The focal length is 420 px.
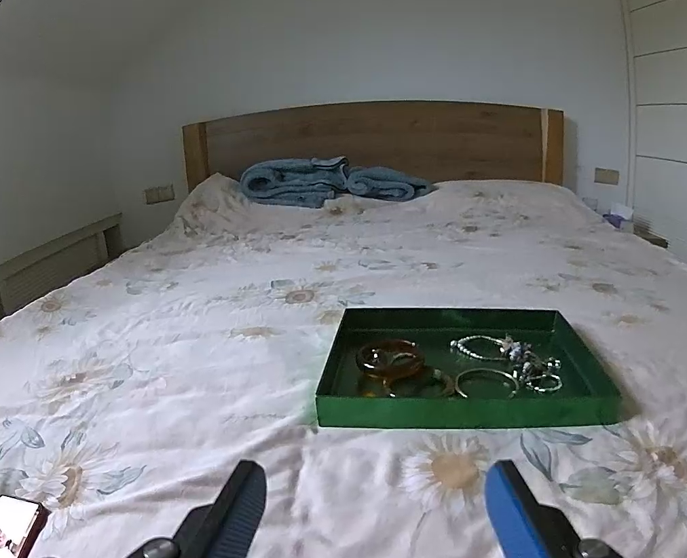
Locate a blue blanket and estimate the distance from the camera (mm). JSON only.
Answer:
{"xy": [328, 180], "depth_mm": 1624}

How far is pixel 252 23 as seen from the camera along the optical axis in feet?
5.951

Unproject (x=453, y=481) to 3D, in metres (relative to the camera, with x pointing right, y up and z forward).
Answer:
(0.084, -0.155, 0.287)

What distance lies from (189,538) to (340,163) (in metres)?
1.655

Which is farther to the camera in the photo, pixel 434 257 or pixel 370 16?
pixel 370 16

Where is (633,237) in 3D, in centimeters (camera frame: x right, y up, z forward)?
(96.3, 18.6, 116.4)

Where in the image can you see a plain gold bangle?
[486, 382]

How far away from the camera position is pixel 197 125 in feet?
6.170

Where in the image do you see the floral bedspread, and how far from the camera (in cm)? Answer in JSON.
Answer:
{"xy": [179, 374], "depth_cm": 48.6}

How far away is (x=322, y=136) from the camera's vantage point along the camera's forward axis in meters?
1.889

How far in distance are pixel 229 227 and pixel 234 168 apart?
22.10 inches

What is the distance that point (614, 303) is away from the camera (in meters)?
0.614

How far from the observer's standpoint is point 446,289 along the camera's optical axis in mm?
711

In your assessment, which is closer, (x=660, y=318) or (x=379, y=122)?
(x=660, y=318)

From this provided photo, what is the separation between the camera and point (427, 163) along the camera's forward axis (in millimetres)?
1883

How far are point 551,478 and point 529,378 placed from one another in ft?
0.508

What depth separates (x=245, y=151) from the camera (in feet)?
6.306

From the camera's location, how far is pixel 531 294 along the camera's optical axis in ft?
2.199

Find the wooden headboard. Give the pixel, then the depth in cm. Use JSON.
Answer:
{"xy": [376, 136], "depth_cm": 187.3}

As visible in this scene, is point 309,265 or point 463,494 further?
point 309,265

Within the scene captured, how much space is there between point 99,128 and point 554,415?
2275 millimetres
